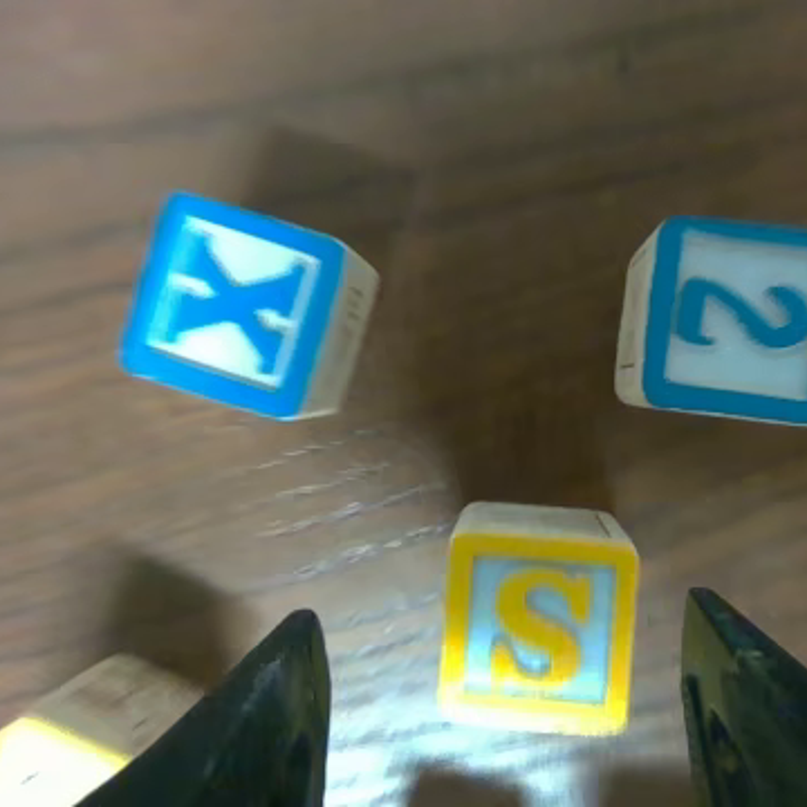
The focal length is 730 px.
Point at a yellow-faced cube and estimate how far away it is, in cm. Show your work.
Pixel: (543, 570)
Opposite edges: (447, 612), (632, 625)
Apparent span = sqrt((632 - 447)**2 + (625 - 612)**2) = 185 px
True span ~ 2.8 cm
Depth = focal length * true span / apparent span = 730 * 2.8 / 185 = 11.0 cm
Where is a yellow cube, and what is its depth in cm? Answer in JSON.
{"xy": [95, 725], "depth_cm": 12.3}
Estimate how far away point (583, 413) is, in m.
0.14
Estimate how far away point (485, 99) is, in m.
0.14
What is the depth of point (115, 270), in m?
0.15
